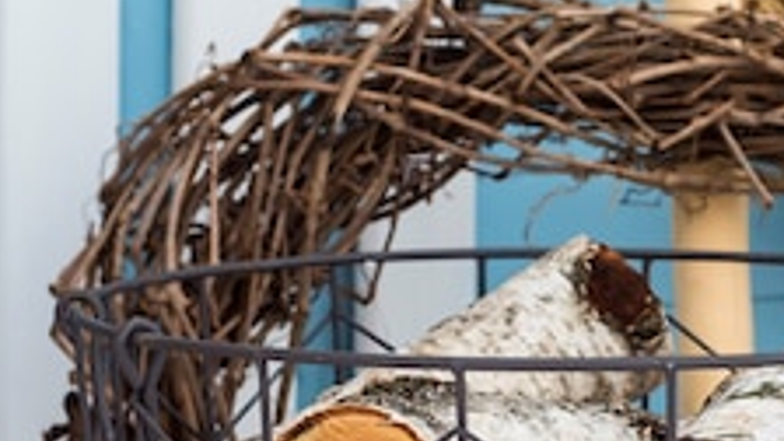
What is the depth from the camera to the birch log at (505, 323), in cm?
151.6
